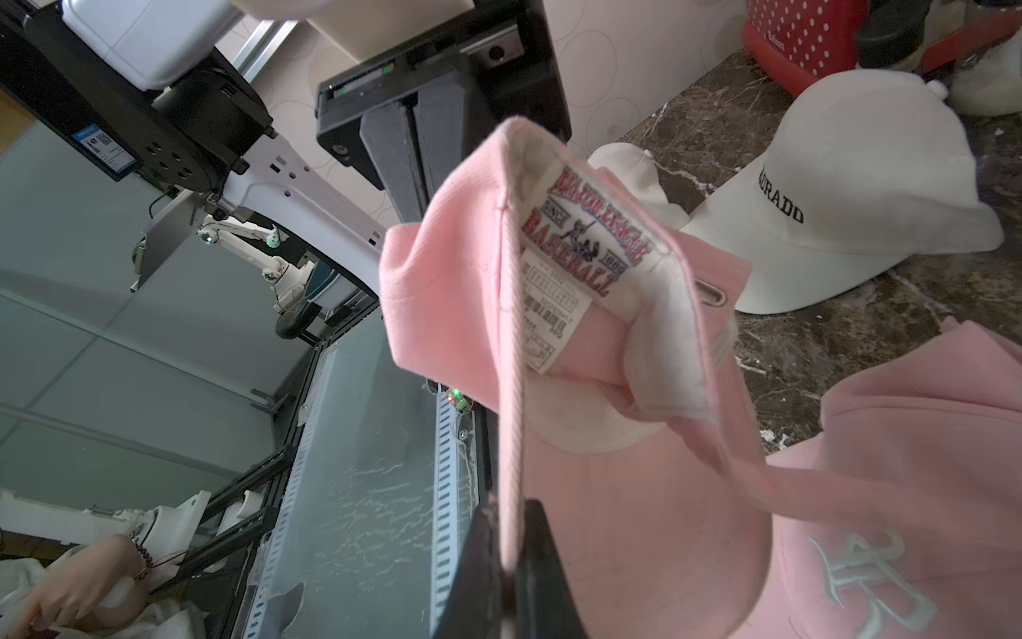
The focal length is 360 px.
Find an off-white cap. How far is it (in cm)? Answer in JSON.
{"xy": [857, 194], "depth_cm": 24.4}
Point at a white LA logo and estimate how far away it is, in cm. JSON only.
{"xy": [864, 557], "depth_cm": 16.3}
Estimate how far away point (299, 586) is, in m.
0.504
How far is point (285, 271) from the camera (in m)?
1.265
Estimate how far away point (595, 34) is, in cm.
57.2
